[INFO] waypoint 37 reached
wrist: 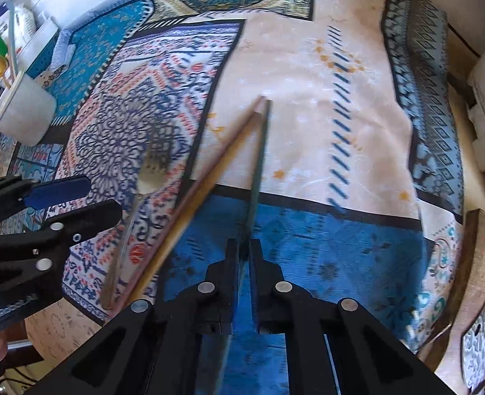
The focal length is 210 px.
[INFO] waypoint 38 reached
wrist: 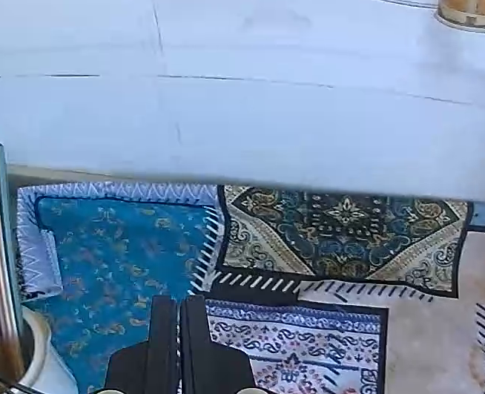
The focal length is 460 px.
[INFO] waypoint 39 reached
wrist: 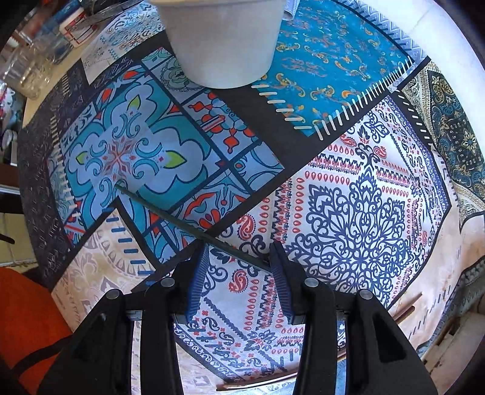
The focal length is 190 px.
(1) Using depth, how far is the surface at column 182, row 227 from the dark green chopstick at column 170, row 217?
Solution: 11 millimeters
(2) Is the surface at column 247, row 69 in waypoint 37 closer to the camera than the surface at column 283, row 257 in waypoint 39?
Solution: No
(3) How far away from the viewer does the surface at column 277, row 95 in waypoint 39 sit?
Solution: 118 millimeters
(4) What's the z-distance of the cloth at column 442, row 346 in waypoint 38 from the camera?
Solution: 369 millimeters
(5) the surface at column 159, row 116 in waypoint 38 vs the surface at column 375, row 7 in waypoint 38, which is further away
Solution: The surface at column 159, row 116 in waypoint 38
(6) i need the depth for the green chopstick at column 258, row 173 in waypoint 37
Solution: 139 millimeters
